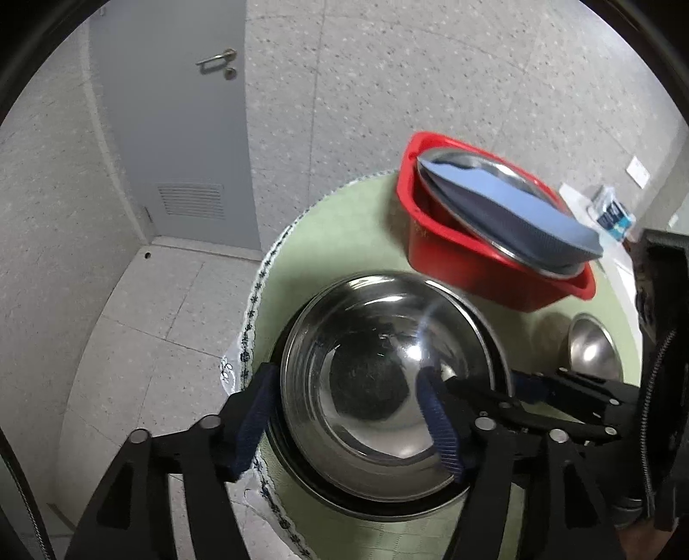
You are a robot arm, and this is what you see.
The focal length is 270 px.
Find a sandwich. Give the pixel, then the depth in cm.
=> I can't tell, because I don't see any sandwich.
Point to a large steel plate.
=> (487, 160)
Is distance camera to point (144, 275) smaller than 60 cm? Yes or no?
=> No
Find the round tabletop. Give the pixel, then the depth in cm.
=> (345, 224), 36 cm
